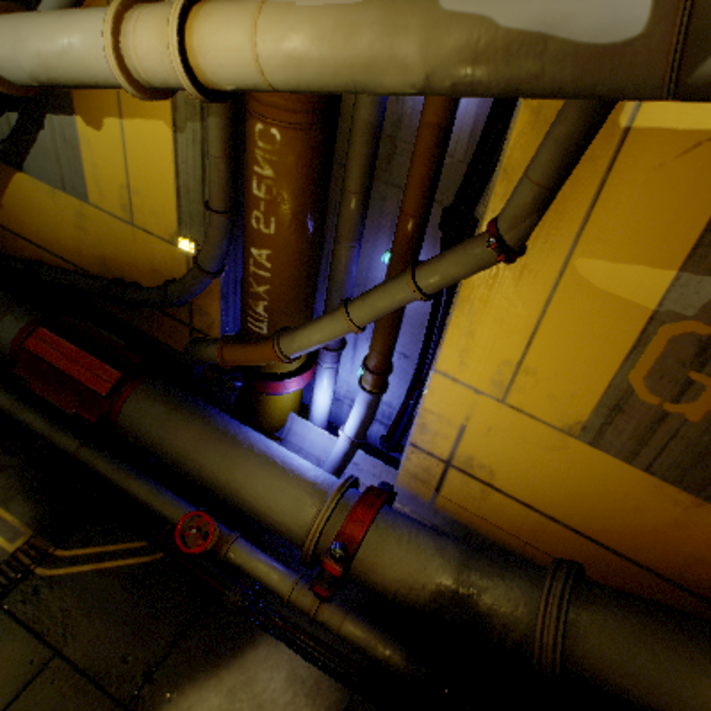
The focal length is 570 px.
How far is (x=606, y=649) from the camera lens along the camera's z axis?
14.1ft

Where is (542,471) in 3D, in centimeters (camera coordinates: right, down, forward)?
(169, 102, 523)

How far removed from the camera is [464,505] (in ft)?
19.8

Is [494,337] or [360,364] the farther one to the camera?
[360,364]

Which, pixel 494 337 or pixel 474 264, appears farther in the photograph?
pixel 494 337

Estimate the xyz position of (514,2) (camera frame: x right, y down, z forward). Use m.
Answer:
(0.66, -1.47, 2.27)

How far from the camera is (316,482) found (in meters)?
5.56

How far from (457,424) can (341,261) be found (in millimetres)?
1886

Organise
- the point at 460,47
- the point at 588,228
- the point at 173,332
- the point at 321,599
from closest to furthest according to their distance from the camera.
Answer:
the point at 460,47, the point at 588,228, the point at 321,599, the point at 173,332

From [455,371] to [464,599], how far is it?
1.87m

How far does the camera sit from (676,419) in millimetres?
4295

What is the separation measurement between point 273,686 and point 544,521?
282 cm

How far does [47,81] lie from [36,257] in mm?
4236

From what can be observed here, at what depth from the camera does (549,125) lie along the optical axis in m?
3.55

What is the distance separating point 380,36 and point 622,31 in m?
1.04

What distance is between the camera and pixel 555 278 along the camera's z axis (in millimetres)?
4128

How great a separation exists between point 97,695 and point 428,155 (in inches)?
195

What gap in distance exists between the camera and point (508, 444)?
17.2 feet

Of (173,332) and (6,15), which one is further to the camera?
(173,332)

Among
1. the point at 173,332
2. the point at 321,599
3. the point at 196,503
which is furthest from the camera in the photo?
the point at 173,332

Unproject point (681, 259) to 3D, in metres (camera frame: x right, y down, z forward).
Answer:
(2.09, -0.63, 3.63)

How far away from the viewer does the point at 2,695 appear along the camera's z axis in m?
4.65

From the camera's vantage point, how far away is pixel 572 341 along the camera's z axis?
435 centimetres
